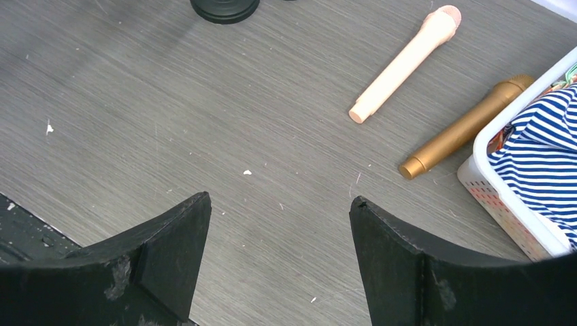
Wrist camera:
Compute the lateral displacement of the peach-pink microphone seen at (441, 22) from the center of the fingertips.
Right by 234 mm.
Is the white basket seen at (533, 232) to the gripper's left or to its right?
Right.
Tell me how far the end effector's fingertips are from the golden-brown microphone seen at (461, 132).
Approx. 357 mm.
How far forward, along the gripper's axis, is the white basket seen at (533, 232) from the tips of the jaws?
Approx. 58 mm.
would 500 mm of forward travel leave the gripper short of the peach-pink microphone seen at (441, 22)
No.
